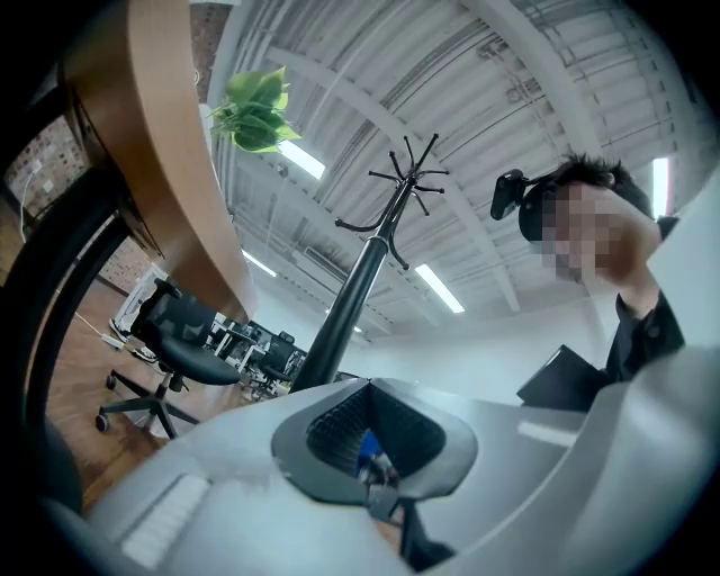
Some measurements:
Which is the closer of the two, pixel (252, 376) or pixel (262, 389)? That's pixel (262, 389).
Tell me the distance between the camera and pixel (456, 322). Use cm. 358 cm, roughly.
What depth would a depth sensor at the camera report for pixel (372, 183), in cm? Maybe 210 cm.
Pixel (281, 173) vs pixel (516, 279): is the first one nearer the camera? Reply YES or NO. YES
From where this photo was taken, how far away is pixel (322, 369), in cm? Close to 21 cm.
